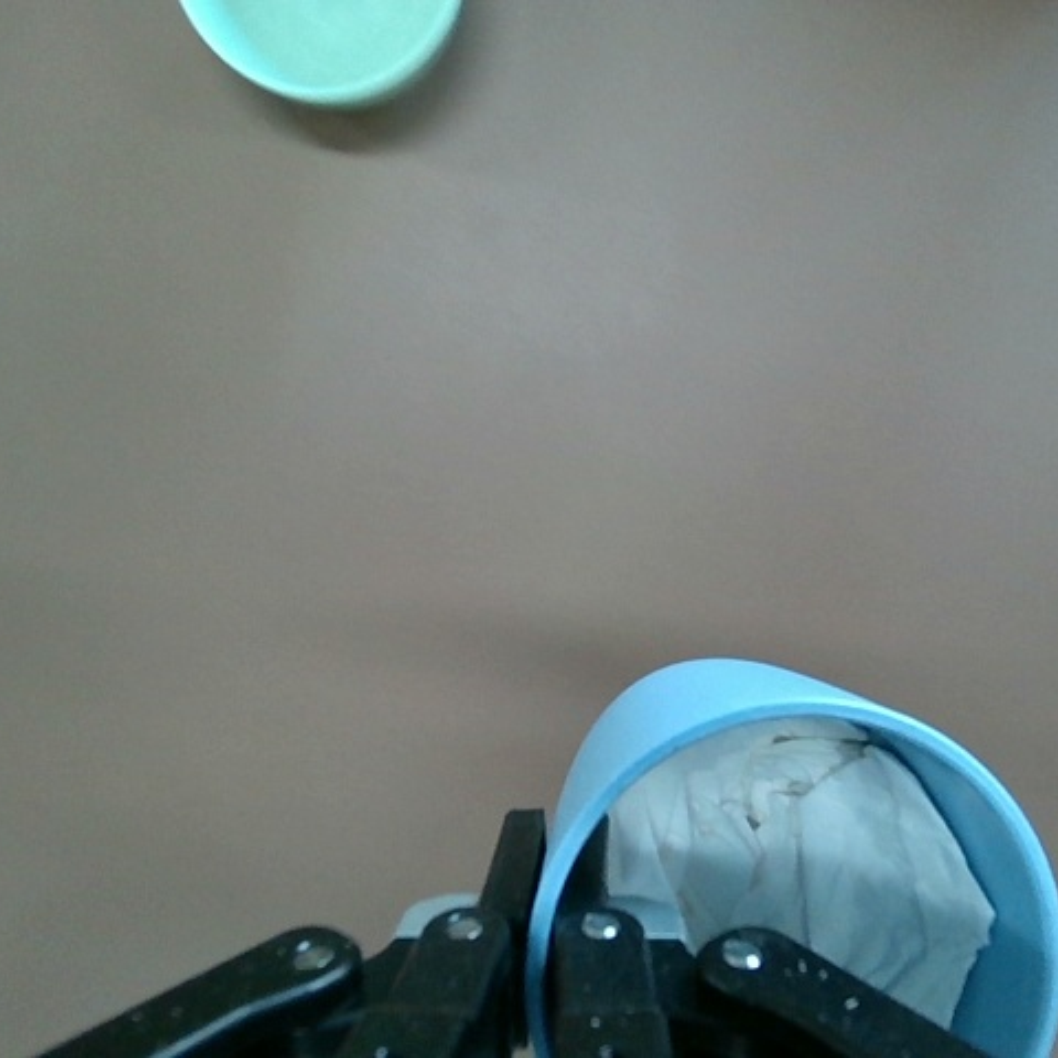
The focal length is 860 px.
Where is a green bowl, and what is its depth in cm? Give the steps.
Pixel: (327, 54)
Edges: (217, 54), (437, 54)
Size in pixels = 437 - 217 = 220 px
Real size ≈ 10.4 cm
Distance = focal length · real size / size in pixels = 860 · 10.4 / 220 = 40.7 cm
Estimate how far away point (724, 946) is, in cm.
11.0
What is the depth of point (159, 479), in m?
0.469
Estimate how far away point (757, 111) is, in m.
0.453
